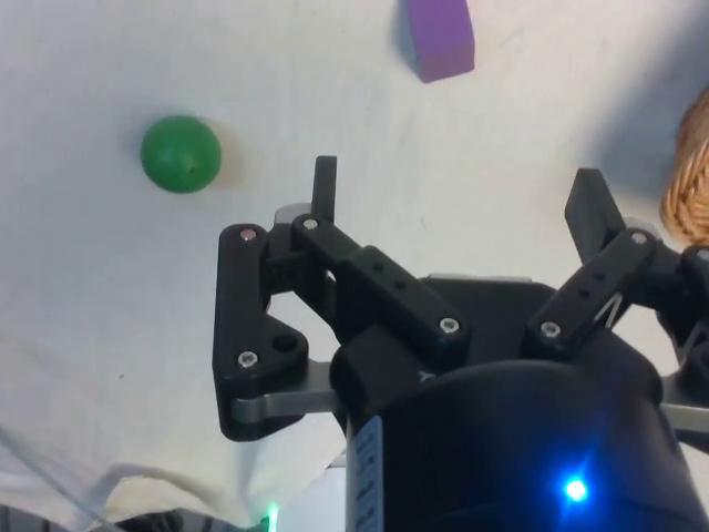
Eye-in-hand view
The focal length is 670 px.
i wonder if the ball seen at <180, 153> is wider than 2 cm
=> yep
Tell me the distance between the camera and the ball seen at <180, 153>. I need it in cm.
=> Depth: 36.7 cm.
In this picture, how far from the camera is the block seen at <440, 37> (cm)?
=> 33.4 cm, roughly.
